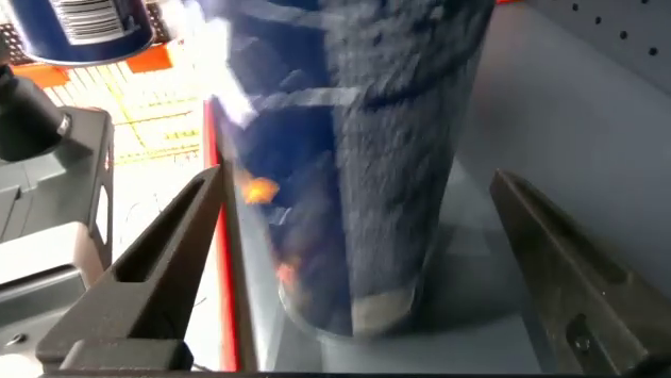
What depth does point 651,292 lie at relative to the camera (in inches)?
2.90

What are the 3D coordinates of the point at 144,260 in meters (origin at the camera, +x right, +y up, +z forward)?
(-0.046, -0.017, 0.085)

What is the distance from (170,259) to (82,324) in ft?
0.068

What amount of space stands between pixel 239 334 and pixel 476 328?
11.4 centimetres

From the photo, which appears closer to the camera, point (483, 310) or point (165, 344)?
point (165, 344)

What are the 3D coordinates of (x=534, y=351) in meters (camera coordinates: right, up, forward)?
(0.088, -0.072, 0.155)

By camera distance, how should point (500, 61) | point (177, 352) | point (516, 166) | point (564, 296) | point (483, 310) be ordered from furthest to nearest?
point (500, 61)
point (516, 166)
point (483, 310)
point (564, 296)
point (177, 352)

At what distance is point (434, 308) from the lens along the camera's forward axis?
171mm

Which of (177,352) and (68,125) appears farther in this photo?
(68,125)

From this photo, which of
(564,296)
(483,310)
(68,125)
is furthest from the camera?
(68,125)

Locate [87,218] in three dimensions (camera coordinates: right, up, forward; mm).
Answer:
(-269, -32, 380)

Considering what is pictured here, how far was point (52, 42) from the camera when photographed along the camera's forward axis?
18.2 cm

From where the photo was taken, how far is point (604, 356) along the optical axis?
0.235 ft

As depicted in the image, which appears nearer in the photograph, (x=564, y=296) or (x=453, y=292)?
(x=564, y=296)

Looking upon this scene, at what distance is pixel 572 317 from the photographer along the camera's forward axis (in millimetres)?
82

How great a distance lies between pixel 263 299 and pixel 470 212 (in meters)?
0.125

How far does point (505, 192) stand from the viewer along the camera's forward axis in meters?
0.112

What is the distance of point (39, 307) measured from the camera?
0.337 meters

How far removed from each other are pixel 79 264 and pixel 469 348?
14.39 inches

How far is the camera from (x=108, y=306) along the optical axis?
0.070 meters

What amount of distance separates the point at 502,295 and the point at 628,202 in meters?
0.095

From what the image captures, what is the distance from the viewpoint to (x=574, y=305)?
0.264 ft

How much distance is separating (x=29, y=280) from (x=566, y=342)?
430mm
